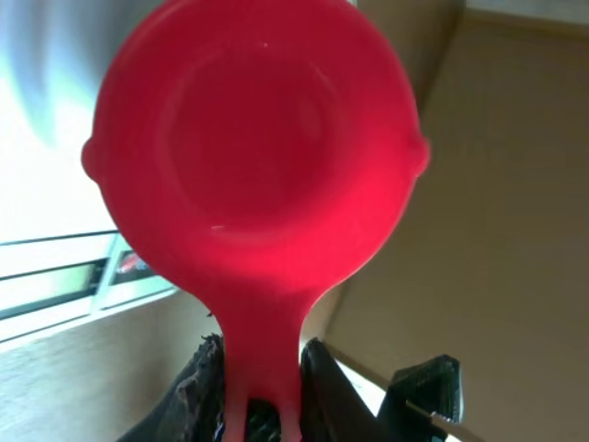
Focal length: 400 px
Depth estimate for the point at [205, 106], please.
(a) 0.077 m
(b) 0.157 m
(a)

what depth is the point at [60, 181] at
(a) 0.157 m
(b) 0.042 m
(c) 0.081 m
(a)

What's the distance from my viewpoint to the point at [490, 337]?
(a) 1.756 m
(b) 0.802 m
(b)

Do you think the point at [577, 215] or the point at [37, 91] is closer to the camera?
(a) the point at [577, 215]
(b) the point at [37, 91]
(b)

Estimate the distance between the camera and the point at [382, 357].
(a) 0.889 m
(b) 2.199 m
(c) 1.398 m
(a)

